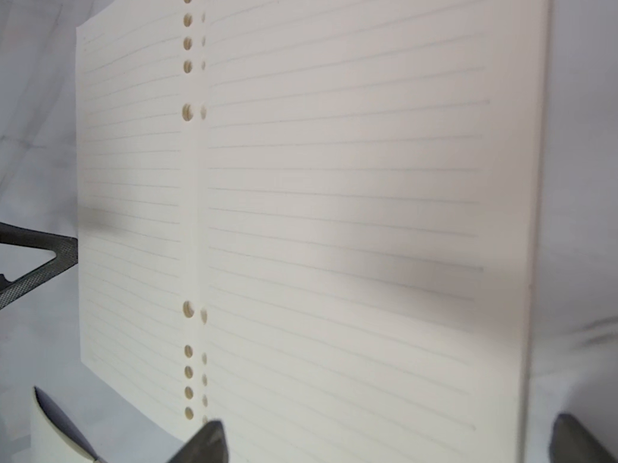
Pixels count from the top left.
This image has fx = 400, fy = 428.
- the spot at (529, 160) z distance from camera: 3.4 inches
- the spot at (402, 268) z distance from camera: 4.5 inches
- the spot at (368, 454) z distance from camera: 5.0 inches
